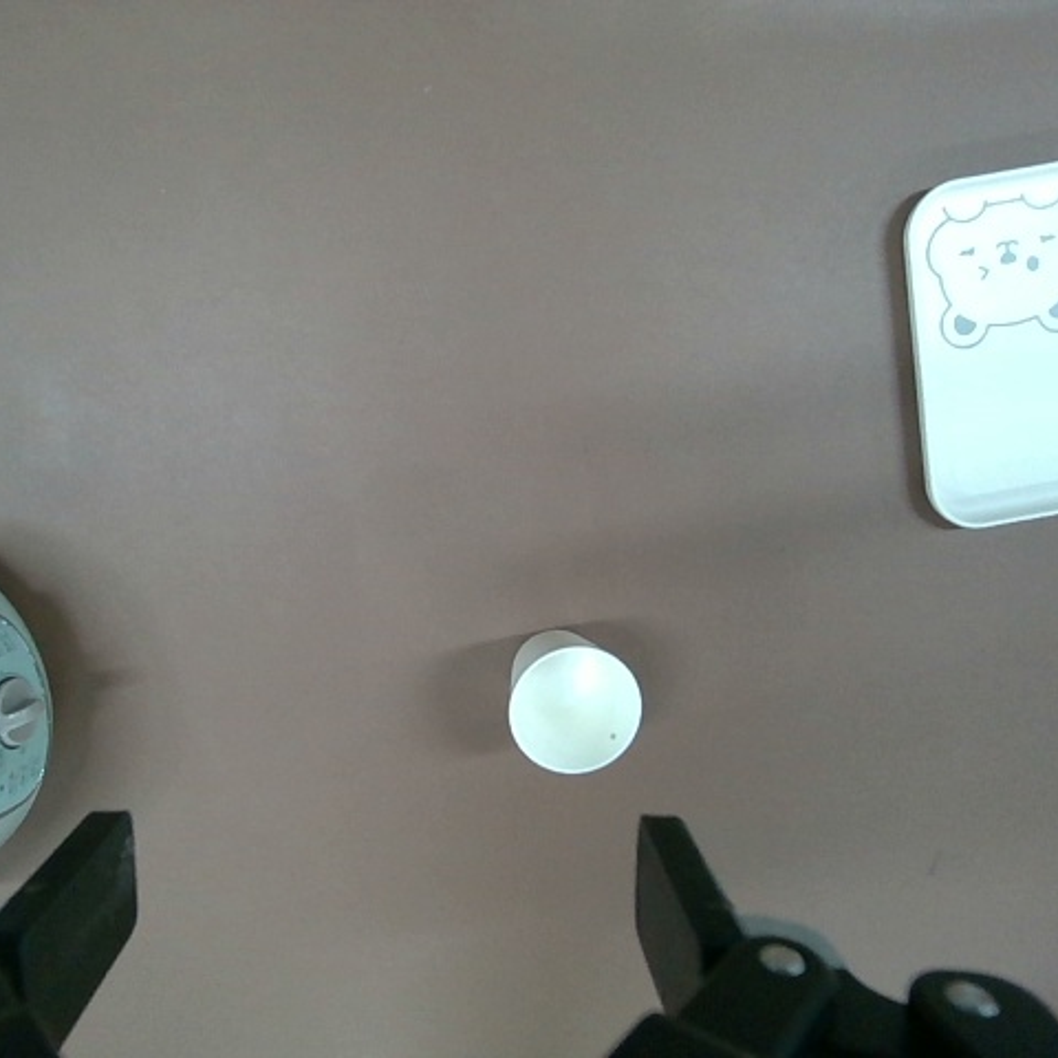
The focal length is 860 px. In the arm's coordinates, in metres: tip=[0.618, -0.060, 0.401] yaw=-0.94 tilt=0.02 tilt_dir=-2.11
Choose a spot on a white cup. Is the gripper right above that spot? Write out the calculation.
White cup: at (576, 699)
Spot straight below the gripper: (419, 566)
Offset right in the picture ≈ 0.091 m
Offset up in the picture ≈ -0.069 m
Picture right, in the arm's axes = (cos(yaw), sin(yaw)) = (cos(-0.94), sin(-0.94)) = (0.590, -0.808)
Picture up, in the arm's axes = (-sin(yaw), cos(yaw)) = (0.808, 0.590)
Move = offset right * picture right + offset up * picture up = 0.091 * (0.590, -0.808) + (-0.069) * (0.808, 0.590) = (-0.002, -0.114) m
New position = tip + move = (0.618, -0.060) + (-0.002, -0.114) = (0.616, -0.174) m
Length of the move = sqrt((-0.002)^2 + (-0.114)^2) = 0.114 m
Lined up (within 0.02 m)? 0.114 >= 0.02, so no
